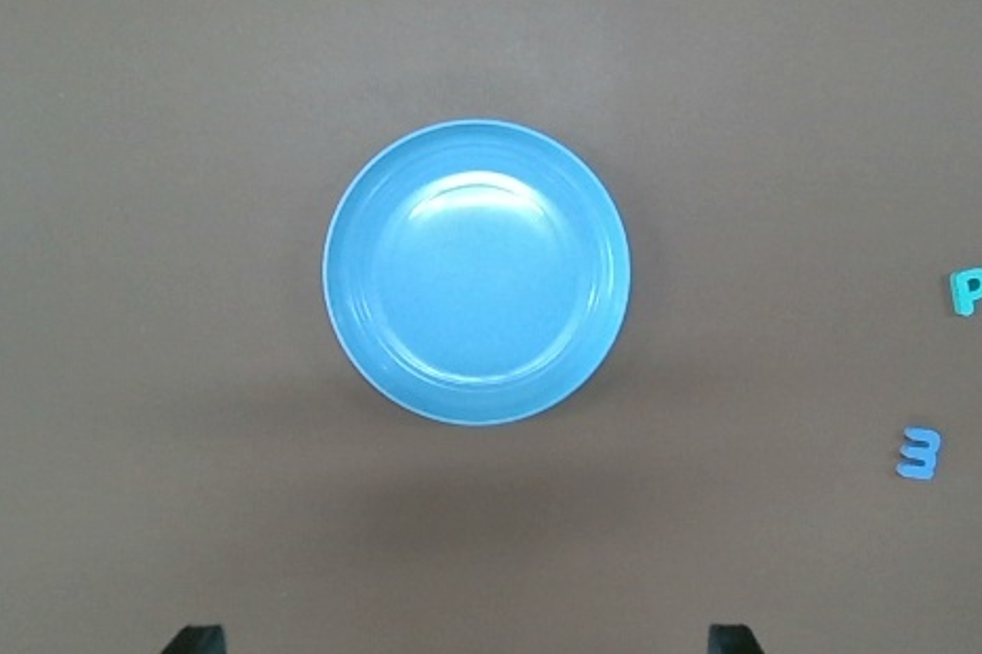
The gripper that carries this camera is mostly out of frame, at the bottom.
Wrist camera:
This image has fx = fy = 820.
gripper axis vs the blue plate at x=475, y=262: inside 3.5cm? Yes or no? no
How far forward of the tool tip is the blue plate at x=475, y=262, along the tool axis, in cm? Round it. Roughly 39cm ahead of the tips.
